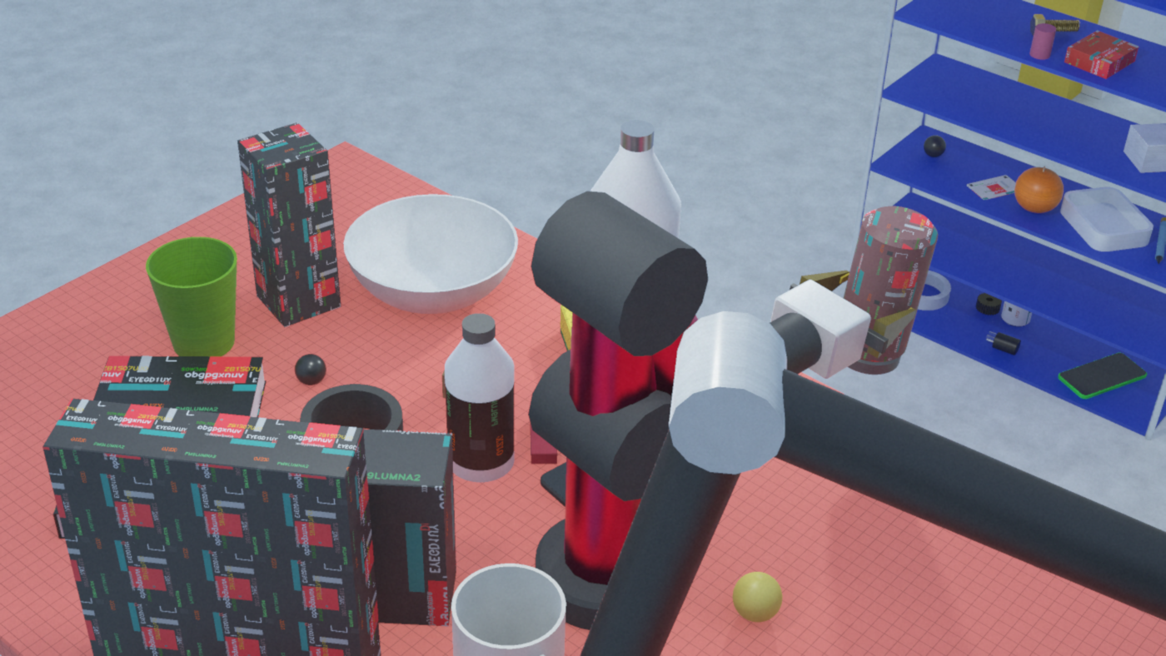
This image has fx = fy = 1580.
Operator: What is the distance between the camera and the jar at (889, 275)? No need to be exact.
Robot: 1.4 metres
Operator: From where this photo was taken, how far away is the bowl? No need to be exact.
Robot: 1.8 metres
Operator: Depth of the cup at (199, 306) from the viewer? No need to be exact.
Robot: 1.6 metres
